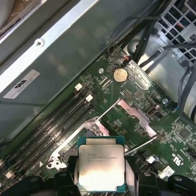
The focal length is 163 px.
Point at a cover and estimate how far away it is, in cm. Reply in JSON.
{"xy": [136, 116], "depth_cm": 23.0}
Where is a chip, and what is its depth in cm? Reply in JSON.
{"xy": [101, 165], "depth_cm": 14.9}
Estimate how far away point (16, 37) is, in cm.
8.3
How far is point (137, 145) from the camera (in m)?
0.228
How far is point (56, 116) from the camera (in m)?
0.230
